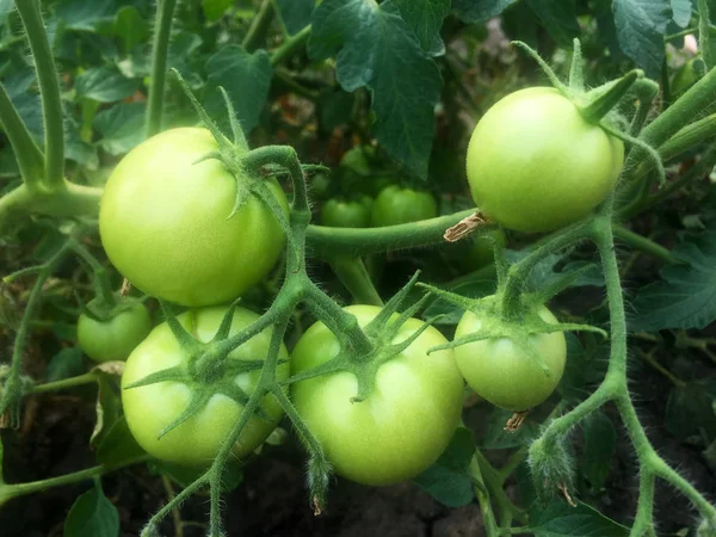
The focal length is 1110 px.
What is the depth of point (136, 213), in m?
0.386
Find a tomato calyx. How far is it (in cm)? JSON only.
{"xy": [377, 347], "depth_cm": 40.0}
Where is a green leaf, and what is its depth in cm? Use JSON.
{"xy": [239, 84], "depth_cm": 48.7}
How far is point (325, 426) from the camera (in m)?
0.394
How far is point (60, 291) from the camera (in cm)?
57.2
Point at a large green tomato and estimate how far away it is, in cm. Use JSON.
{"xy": [185, 223], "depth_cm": 38.1}
